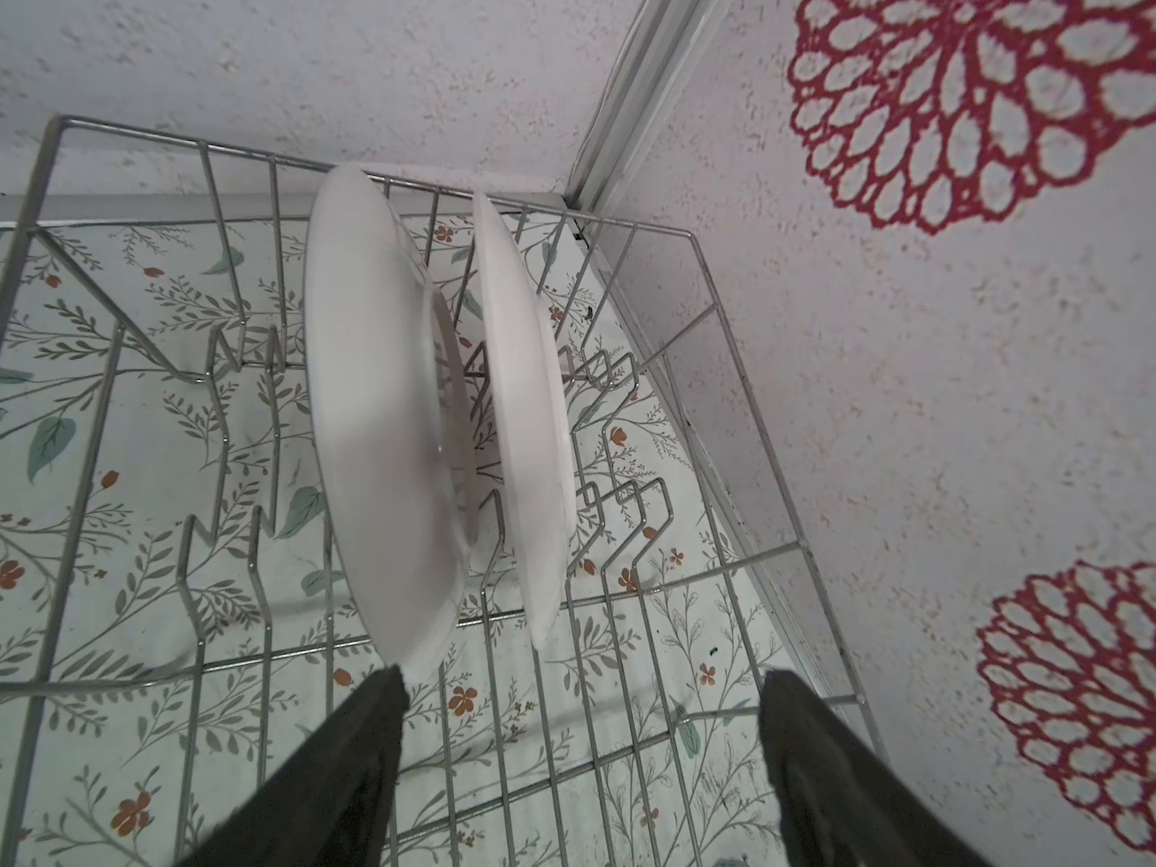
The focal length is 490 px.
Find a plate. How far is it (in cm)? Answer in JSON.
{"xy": [371, 353], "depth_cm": 14.3}
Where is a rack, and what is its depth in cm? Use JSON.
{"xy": [602, 374], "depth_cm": 40.4}
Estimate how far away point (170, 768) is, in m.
0.213
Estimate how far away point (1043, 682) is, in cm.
30.4
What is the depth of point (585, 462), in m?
0.368
